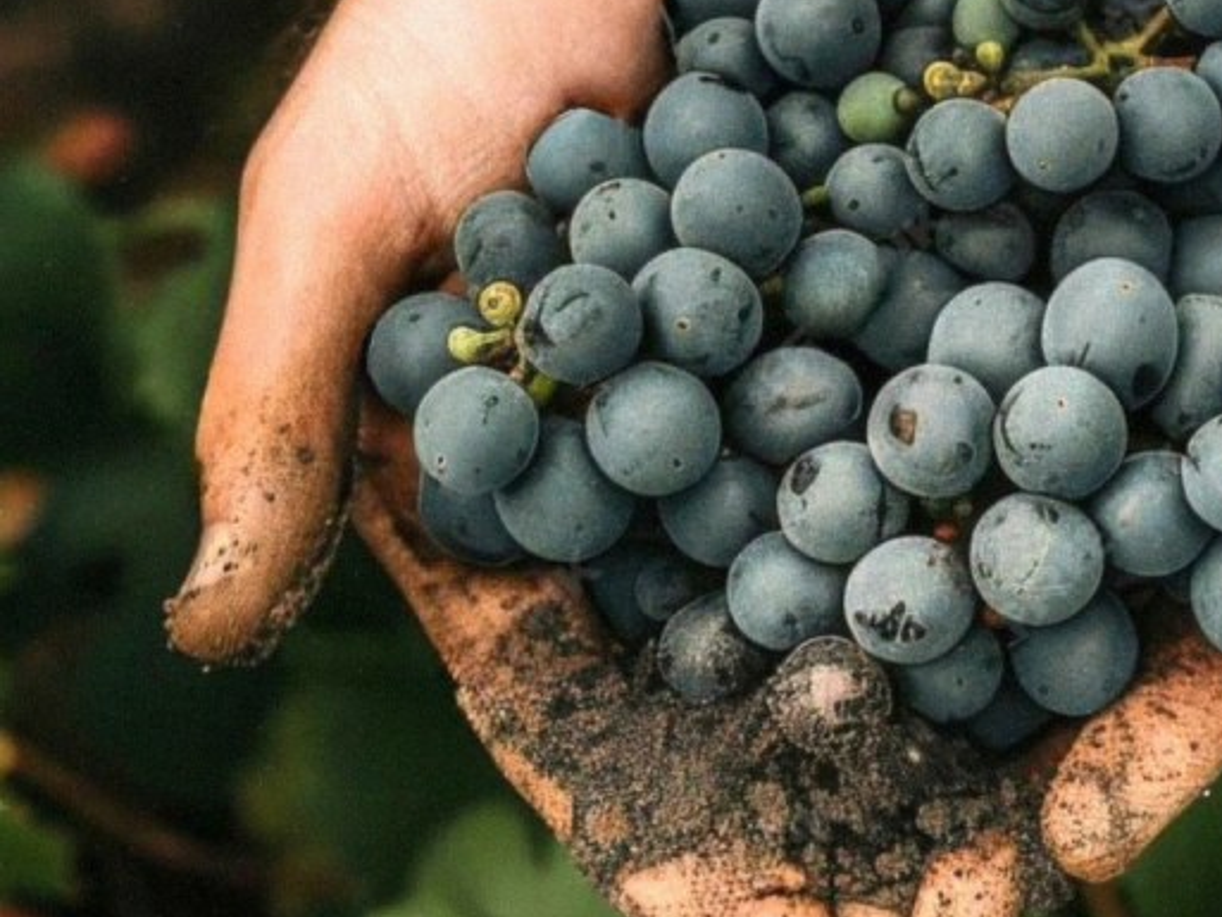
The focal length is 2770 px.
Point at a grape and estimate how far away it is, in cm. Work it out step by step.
Pixel: (563, 498)
Edge pixels: (544, 418), (580, 560)
Size in pixels = √((580 − 544)² + (560 − 418)²) = 146 px
Real size ≈ 1.6 cm
Distance from the camera = focal length × real size ÷ size in pixels = 2770 × 1.6 ÷ 146 = 30.4 cm
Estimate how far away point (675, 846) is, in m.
0.30
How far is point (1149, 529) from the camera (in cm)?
29.2
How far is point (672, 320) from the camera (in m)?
0.30
